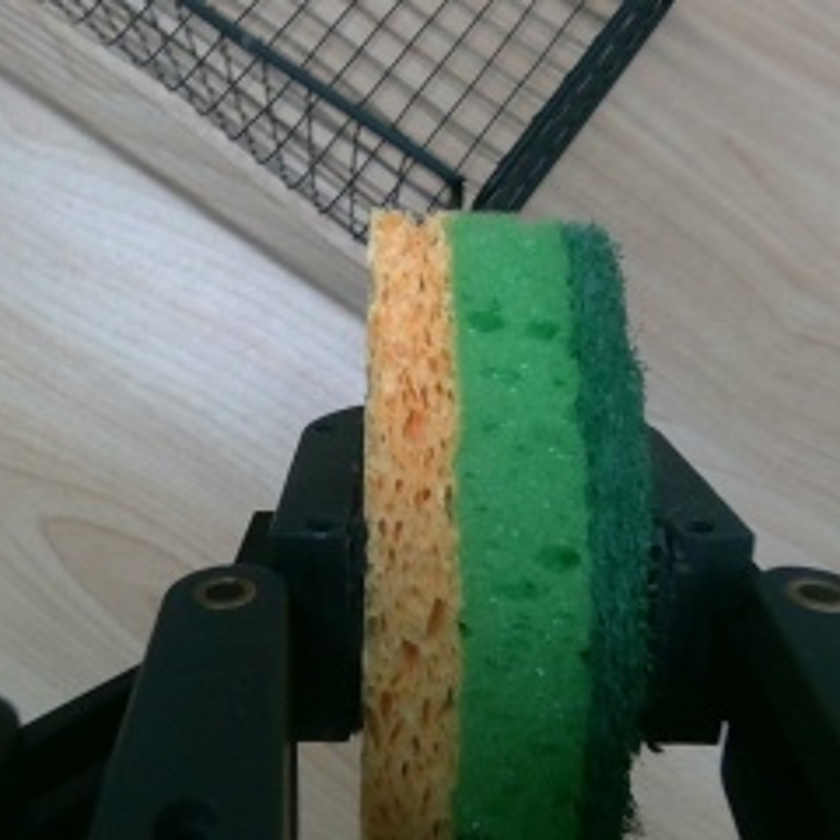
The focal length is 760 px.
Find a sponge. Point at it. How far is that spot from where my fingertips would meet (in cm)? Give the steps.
Where the fingertips would meet: pixel (468, 463), depth ≈ 11.2 cm
Sponge: pixel (505, 428), depth ≈ 7.2 cm
Ahead = object depth − fingertip depth = 7.2 − 11.2 = -4.0 cm
Right of the fingertips ≈ 0.0 cm
Down from the fingertips ≈ -0.6 cm
Distance = √(ahead² + right² + down²) = √((-4.0)² + 0.0² + (-0.6)²) = 4.0 cm
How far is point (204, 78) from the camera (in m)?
0.25
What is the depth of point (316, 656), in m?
0.08
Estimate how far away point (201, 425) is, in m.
0.23
